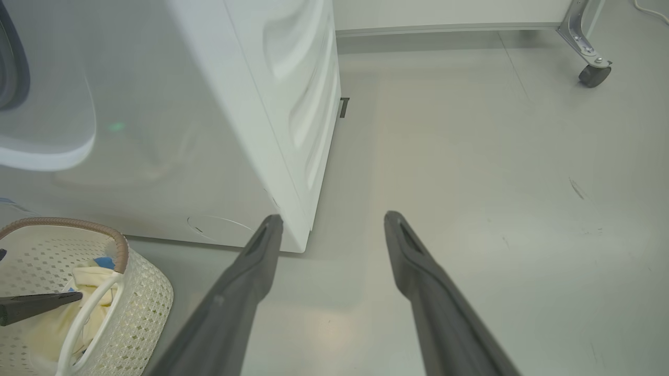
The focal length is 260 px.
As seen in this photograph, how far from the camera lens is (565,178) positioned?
461 millimetres

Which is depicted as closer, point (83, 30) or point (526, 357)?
point (83, 30)

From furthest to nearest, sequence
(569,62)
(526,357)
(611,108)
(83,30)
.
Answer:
1. (569,62)
2. (611,108)
3. (526,357)
4. (83,30)

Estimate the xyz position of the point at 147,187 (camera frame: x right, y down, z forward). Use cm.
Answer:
(-22.4, 0.0, 29.6)

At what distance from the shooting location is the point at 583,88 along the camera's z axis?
58.7 cm

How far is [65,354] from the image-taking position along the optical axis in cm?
22.8

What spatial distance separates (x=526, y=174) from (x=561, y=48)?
1.633 feet

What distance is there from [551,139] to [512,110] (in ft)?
0.338

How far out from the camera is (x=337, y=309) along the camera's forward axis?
372 mm

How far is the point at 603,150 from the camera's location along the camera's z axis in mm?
487

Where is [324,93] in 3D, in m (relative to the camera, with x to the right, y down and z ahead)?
(-0.021, -0.173, 0.469)

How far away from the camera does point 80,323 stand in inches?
9.53

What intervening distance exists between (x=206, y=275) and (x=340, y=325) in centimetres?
24.2

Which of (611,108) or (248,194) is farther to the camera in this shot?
(611,108)

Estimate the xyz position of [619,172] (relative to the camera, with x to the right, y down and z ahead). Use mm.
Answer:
(535, -29, 454)

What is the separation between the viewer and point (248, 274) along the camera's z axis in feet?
0.247

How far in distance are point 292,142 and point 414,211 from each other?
0.840ft

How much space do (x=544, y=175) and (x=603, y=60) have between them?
0.360m

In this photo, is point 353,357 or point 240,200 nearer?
point 240,200

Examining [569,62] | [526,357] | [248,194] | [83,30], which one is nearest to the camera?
[83,30]

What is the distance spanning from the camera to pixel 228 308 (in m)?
0.065

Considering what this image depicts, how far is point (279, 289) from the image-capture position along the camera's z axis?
0.399m

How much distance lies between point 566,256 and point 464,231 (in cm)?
15.4
